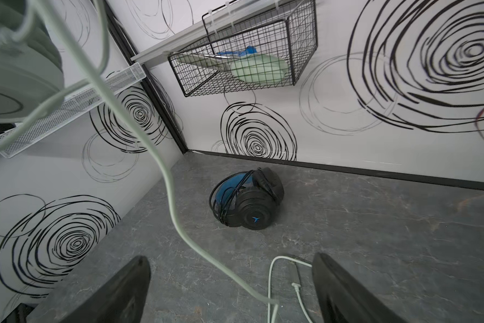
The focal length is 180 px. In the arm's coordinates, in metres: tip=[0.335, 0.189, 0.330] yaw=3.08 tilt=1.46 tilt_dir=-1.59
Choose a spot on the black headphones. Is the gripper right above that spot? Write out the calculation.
Black headphones: at (249, 194)
Spot straight below the gripper: below the picture
Offset right in the picture: about -0.022 m
Offset up in the picture: about 0.258 m
Picture right, in the arm's axes = (cos(yaw), sin(yaw)) = (cos(3.08), sin(3.08)) = (-0.998, 0.062)
Picture up, in the arm's axes = (-sin(yaw), cos(yaw)) = (-0.062, -0.998)
Move = offset right * picture right + offset up * picture up = -0.022 * (-0.998, 0.062) + 0.258 * (-0.062, -0.998) = (0.006, -0.259) m
Goal = tip + move = (0.335, 0.189) + (0.006, -0.259) = (0.341, -0.070) m
Length of the move = sqrt(0.006^2 + (-0.259)^2) = 0.259 m
Lined up (within 0.02 m)? 0.259 >= 0.02, so no
